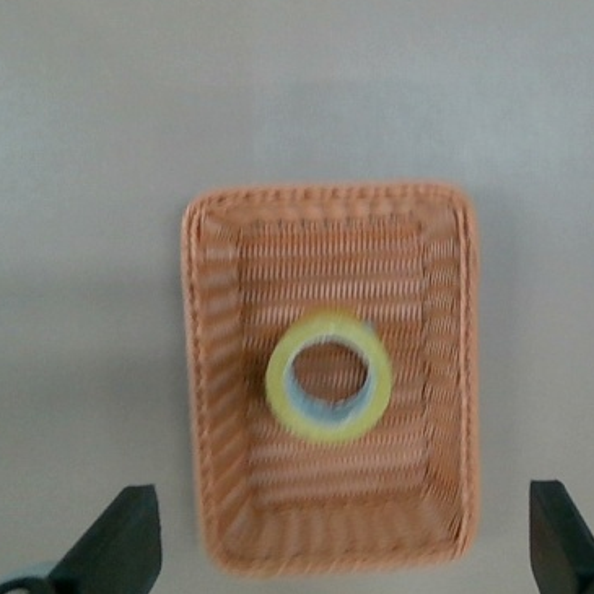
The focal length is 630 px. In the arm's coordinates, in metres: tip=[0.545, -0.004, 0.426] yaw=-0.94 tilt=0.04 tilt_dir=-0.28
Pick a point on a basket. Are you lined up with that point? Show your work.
Basket: pixel (384, 253)
Where the gripper would land: (356, 288)
Error right in the picture ≈ 0.026 m
Error up in the picture ≈ 0.032 m
Picture right, in the arm's axes = (cos(yaw), sin(yaw)) = (cos(-0.94), sin(-0.94)) = (0.590, -0.808)
Picture up, in the arm's axes = (-sin(yaw), cos(yaw)) = (0.808, 0.590)
Move = error right × picture right + error up × picture up = 0.026 × (0.590, -0.808) + 0.032 × (0.808, 0.590) = (0.041, -0.002) m
New position = tip + move = (0.545, -0.004) + (0.041, -0.002) = (0.586, -0.006) m
Distance to move = √(0.041² + (-0.002)²) = 0.041 m
Lined up (within 0.02 m)? 0.041 ≥ 0.02, so no
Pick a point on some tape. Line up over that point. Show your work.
Tape: pixel (319, 420)
Where the gripper would land: (356, 288)
Error right in the picture ≈ -0.034 m
Error up in the picture ≈ -0.115 m
Picture right, in the arm's axes = (cos(yaw), sin(yaw)) = (cos(-0.94), sin(-0.94)) = (0.590, -0.808)
Picture up, in the arm's axes = (-sin(yaw), cos(yaw)) = (0.808, 0.590)
Move = error right × picture right + error up × picture up = -0.034 × (0.590, -0.808) + (-0.115) × (0.808, 0.590) = (-0.113, -0.040) m
New position = tip + move = (0.545, -0.004) + (-0.113, -0.040) = (0.432, -0.044) m
Distance to move = √((-0.113)² + (-0.040)²) = 0.120 m
Already lined up (within 0.02 m)? 0.120 ≥ 0.02, so no
